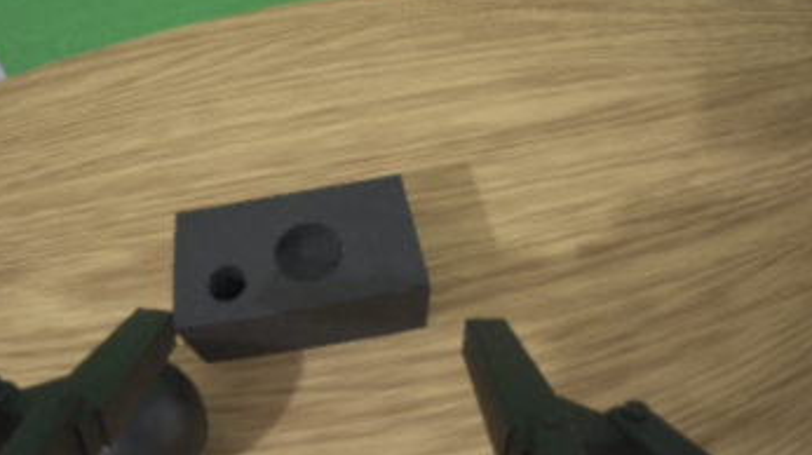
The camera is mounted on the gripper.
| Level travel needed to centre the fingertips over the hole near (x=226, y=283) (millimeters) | 41 |
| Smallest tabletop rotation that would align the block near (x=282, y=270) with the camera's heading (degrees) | 77 |
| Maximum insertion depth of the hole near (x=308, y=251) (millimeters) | 8 |
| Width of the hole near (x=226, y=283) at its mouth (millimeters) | 12 |
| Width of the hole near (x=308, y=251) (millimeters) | 21 |
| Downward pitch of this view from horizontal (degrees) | 57 |
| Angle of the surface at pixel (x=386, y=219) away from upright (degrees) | 90 |
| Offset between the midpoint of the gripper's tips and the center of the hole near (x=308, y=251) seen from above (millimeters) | 37 |
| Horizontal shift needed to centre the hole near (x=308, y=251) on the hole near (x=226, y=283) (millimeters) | 26 |
